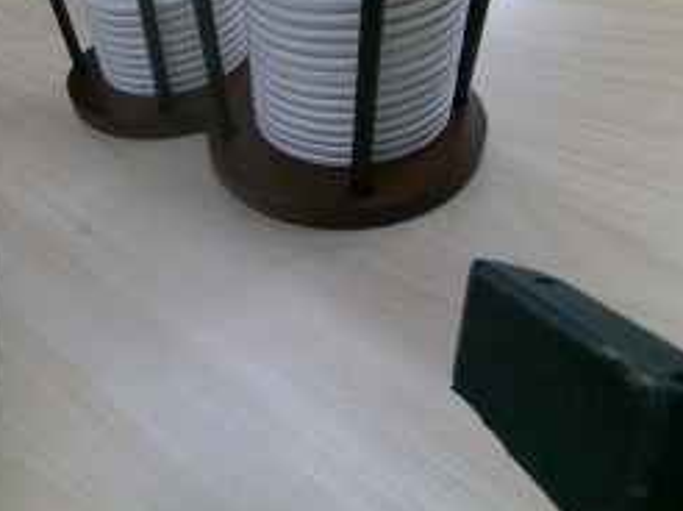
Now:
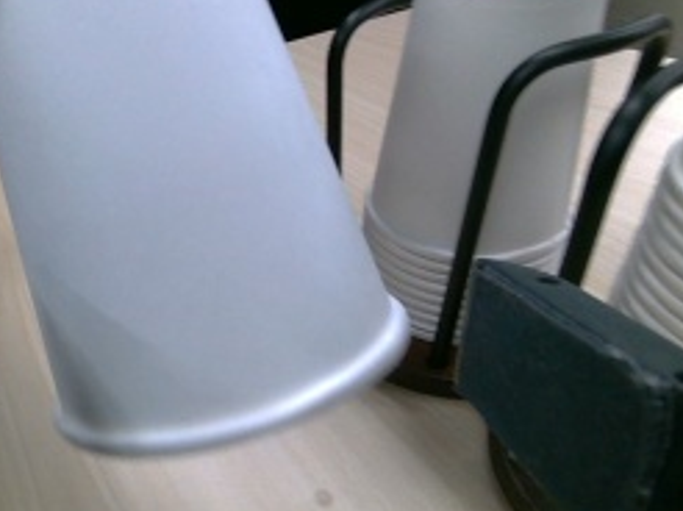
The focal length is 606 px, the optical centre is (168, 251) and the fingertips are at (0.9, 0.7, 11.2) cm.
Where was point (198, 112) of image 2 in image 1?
out of view
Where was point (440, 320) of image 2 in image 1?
[152, 74]
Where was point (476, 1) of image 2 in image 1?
out of view
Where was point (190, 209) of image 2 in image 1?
out of view
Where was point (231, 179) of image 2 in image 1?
out of view
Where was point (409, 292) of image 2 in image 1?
[118, 53]
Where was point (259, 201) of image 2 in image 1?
out of view
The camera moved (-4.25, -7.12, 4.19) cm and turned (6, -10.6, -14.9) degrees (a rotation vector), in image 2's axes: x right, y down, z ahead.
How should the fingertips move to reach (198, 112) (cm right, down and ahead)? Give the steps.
Same point in image 1: out of view, so can't triangulate
Depth by eye ≈ 10.5 cm
Right of the camera = (x − centre x) × depth ÷ focal length = (198 − 168) × 10.5 ÷ 606 = 0.5 cm
Down from the camera = (y − centre y) × depth ÷ focal length = (112 − 251) × 10.5 ÷ 606 = -2.4 cm
From the fingertips = (right, down, depth) − fingertips = (0.5, -2.4, 10.5) − (0.9, 0.7, 11.2) = (-0.4, -3.1, -0.7) cm
Between the fingers? no
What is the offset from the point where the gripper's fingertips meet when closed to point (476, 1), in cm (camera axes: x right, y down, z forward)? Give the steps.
Same point in image 1: out of view, so can't triangulate
Depth by eye ≈ 17.4 cm
Right of the camera = (x − centre x) × depth ÷ focal length = (476 − 168) × 17.4 ÷ 606 = 8.8 cm
Down from the camera = (y − centre y) × depth ÷ focal length = (1 − 251) × 17.4 ÷ 606 = -7.2 cm
From the fingertips = (right, down, depth) − fingertips = (8.8, -7.2, 17.4) − (0.9, 0.7, 11.2) = (7.9, -7.9, 6.2) cm
Between the fingers? no
